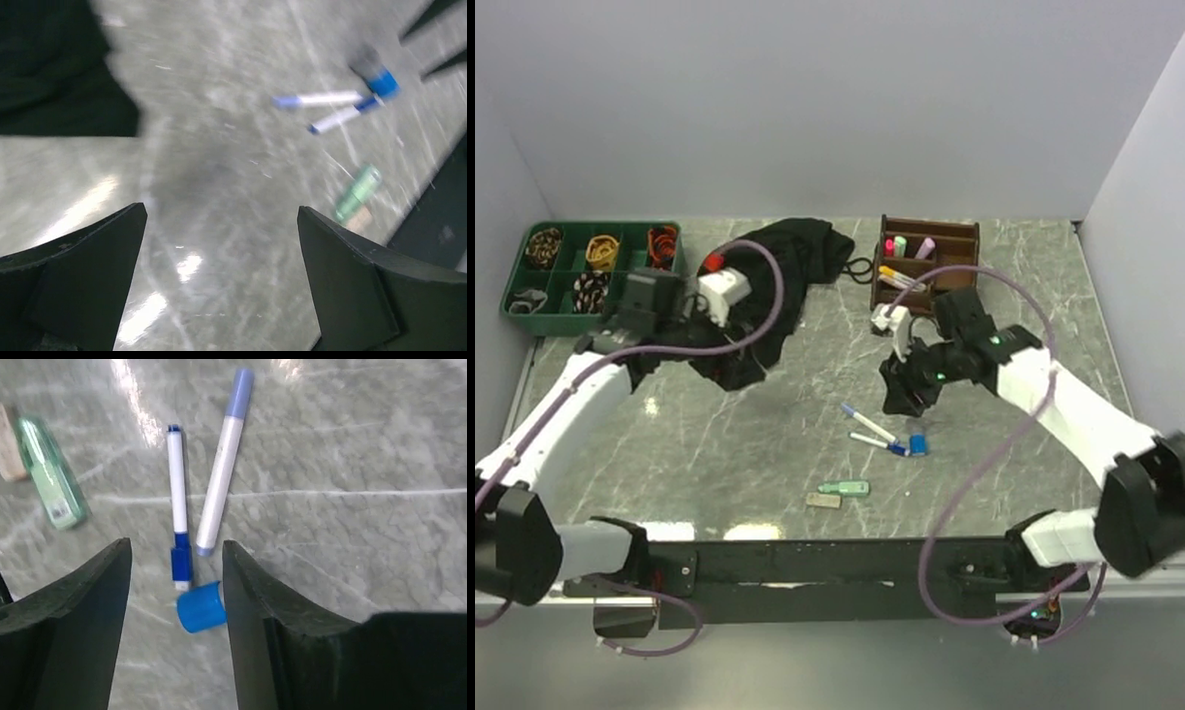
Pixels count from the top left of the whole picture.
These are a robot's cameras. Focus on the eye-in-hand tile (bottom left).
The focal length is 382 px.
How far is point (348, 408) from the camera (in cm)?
23.2
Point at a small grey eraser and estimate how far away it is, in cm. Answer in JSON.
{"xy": [2, 442], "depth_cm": 27.7}
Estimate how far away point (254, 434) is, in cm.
24.7
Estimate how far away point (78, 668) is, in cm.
8.2
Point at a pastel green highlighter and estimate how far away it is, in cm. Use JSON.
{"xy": [51, 472], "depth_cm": 27.0}
